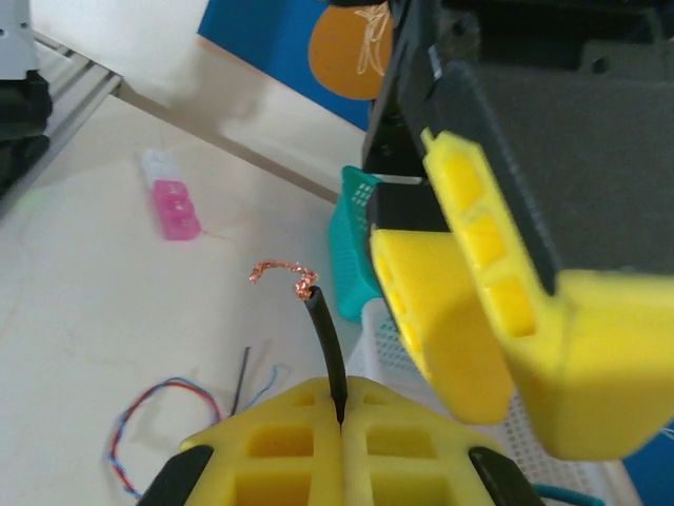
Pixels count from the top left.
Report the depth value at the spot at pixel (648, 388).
That's 2 inches.
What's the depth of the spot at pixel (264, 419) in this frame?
3 inches, roughly.
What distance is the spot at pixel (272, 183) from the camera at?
Somewhere near 28 inches.
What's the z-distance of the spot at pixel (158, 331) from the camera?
Maybe 17 inches.
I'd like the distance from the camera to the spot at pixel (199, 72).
The spot at pixel (199, 72) sits about 26 inches away.
